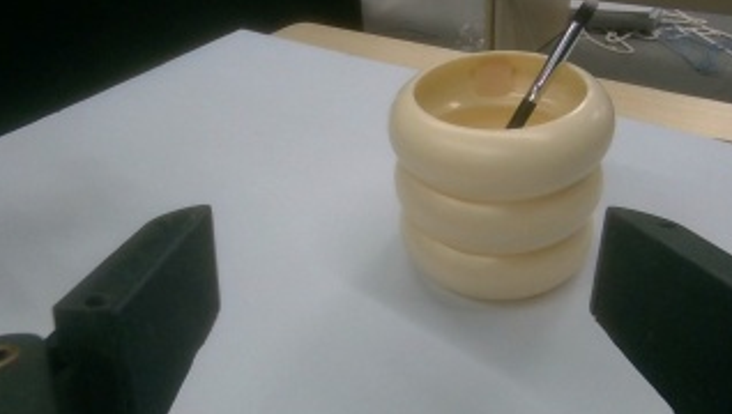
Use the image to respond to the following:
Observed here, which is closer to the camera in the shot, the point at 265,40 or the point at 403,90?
the point at 403,90

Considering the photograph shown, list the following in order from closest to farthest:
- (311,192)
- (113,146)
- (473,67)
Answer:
(473,67) < (311,192) < (113,146)

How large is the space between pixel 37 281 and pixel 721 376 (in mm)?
356

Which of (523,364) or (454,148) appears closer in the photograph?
(454,148)

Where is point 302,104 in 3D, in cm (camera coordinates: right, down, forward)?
(-5.8, -9.3, 45.3)

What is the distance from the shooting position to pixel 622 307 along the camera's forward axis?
0.302ft

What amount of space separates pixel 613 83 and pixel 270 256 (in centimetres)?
35.6

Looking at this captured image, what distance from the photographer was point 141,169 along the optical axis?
40.3 cm

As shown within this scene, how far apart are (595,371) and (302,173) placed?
0.23 metres

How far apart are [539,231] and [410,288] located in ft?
0.26

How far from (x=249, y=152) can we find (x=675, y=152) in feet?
1.02

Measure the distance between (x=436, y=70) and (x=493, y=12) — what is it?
1.49 meters

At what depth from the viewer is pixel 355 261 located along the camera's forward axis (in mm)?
297

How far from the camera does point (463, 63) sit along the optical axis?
0.26 meters

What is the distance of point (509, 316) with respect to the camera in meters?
0.26

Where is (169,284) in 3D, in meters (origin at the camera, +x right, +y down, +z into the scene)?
(-0.030, 0.012, 0.077)

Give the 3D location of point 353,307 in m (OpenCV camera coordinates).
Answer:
(-0.007, 0.054, 0.271)

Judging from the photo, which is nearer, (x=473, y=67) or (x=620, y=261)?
(x=620, y=261)

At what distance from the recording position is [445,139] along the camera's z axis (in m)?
0.21

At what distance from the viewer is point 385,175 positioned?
359 millimetres

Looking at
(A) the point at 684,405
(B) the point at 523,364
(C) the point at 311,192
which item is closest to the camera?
(A) the point at 684,405

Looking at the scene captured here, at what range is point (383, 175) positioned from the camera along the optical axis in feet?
1.18

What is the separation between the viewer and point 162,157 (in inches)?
16.20
